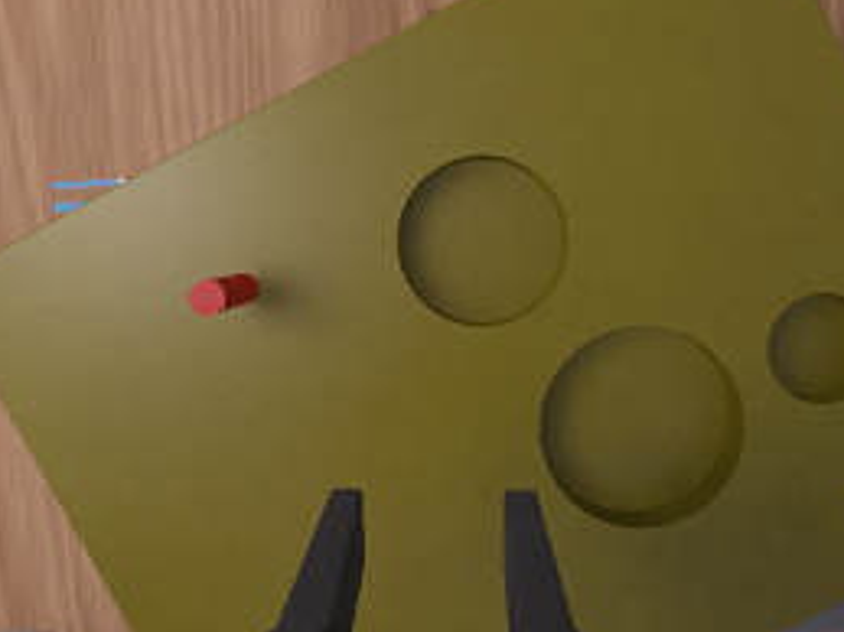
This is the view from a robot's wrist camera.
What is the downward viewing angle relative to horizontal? 83 degrees.
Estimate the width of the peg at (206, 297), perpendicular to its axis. 7 mm.
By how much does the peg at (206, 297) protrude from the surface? 26 mm.
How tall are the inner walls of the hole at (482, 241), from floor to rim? 9 mm.
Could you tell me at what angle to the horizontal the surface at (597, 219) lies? 0 degrees.
